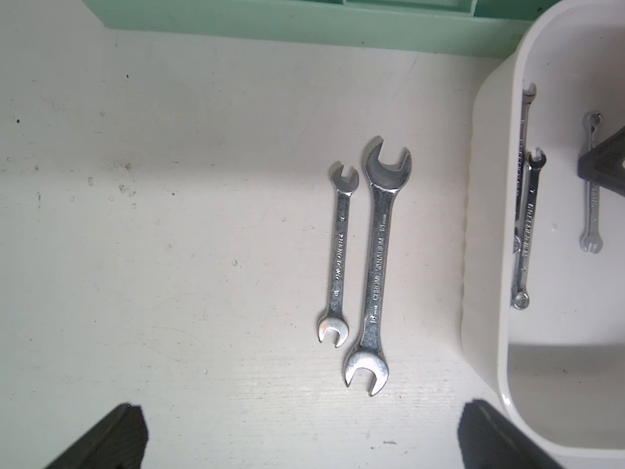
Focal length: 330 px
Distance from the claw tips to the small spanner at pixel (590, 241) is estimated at 270 millimetres.
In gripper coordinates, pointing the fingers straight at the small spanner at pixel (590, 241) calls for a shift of 216 millimetres right and 34 millimetres down.
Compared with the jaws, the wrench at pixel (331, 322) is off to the right.
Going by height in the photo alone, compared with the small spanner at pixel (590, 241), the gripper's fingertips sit lower.
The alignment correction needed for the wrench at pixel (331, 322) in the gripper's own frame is 19 millimetres right and 79 millimetres down.
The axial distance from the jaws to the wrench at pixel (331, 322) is 126 millimetres.
